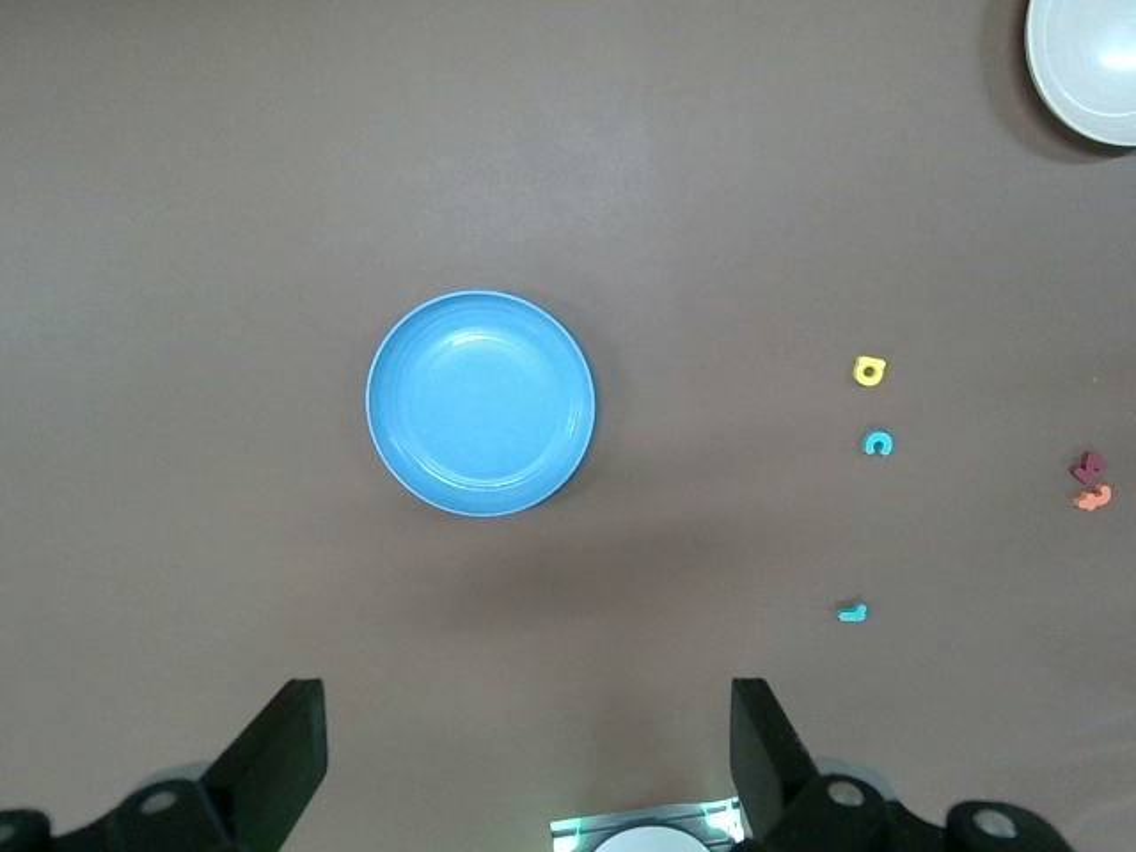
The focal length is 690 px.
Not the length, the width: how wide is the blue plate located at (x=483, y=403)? My estimate is 7.8 inches.
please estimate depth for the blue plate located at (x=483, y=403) 24.1 inches.
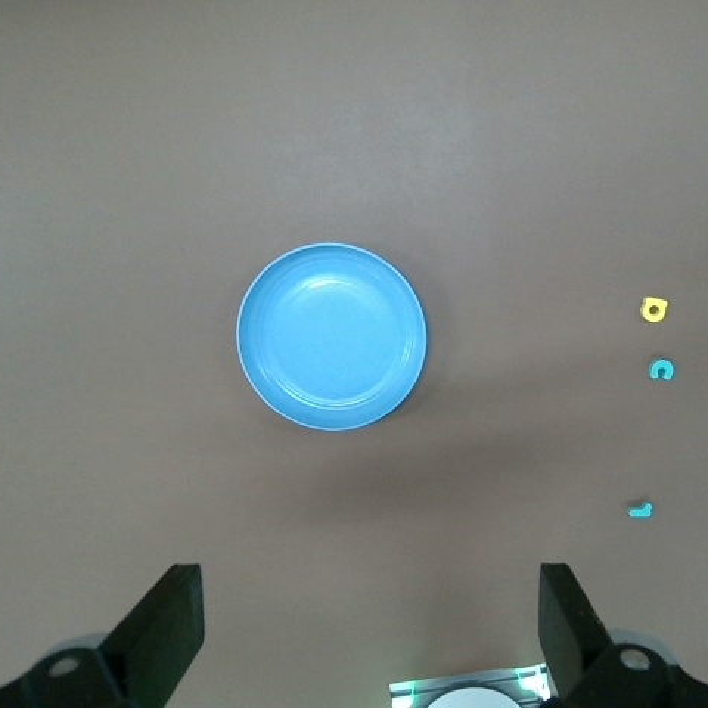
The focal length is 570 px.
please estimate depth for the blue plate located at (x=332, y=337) 24.2 inches.
